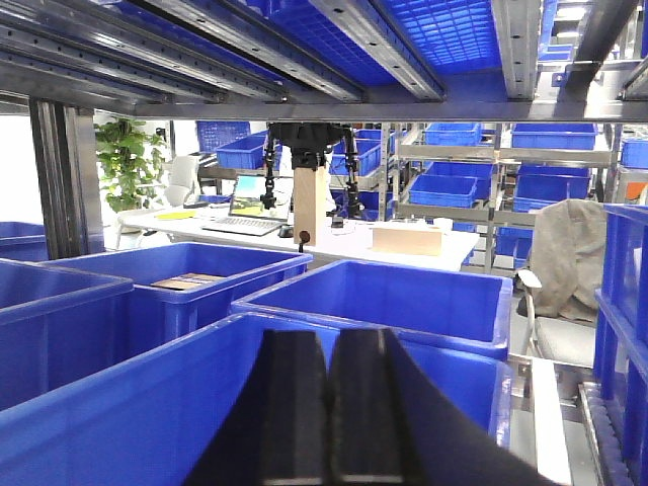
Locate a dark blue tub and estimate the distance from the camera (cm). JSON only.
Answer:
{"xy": [132, 425], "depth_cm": 40.1}

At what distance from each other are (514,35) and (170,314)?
0.527m

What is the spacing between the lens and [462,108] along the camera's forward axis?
83.6 cm

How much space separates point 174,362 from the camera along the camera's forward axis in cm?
46.4

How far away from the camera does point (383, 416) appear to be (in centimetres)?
8.5

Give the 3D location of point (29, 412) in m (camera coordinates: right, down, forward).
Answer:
(-0.187, 0.118, 0.321)

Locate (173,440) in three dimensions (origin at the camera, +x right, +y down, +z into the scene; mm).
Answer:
(-145, 208, 490)

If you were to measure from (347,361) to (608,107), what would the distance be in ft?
2.754

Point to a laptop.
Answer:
[246, 207]

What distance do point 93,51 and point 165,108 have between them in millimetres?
345

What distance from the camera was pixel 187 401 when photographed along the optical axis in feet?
1.641

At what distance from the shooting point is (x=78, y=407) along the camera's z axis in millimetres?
335

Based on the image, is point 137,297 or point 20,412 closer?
point 20,412

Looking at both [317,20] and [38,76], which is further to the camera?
[38,76]

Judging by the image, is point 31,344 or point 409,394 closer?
point 409,394

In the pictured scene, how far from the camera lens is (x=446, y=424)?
0.082m

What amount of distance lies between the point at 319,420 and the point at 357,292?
93.4 centimetres

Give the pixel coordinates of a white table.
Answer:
(346,241)

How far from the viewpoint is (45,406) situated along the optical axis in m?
0.326

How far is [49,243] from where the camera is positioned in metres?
1.011
